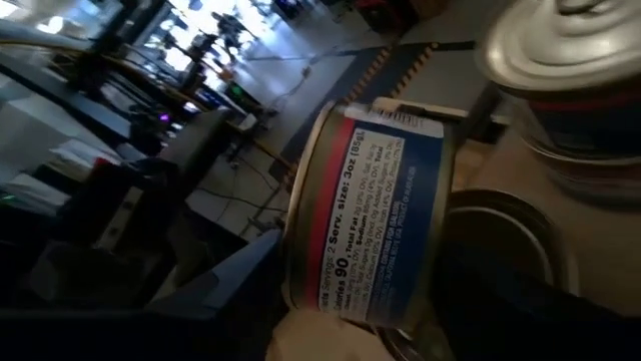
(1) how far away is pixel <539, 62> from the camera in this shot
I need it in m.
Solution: 0.122
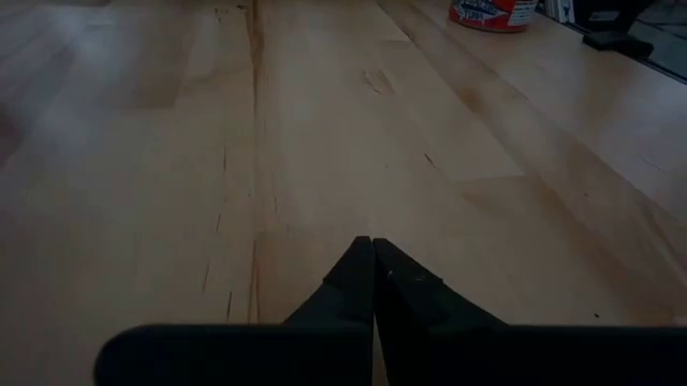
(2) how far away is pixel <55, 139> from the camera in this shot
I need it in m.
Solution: 0.171
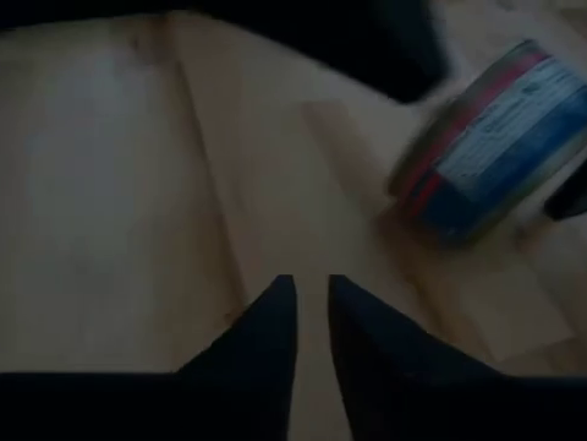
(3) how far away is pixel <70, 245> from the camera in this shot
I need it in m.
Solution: 0.179
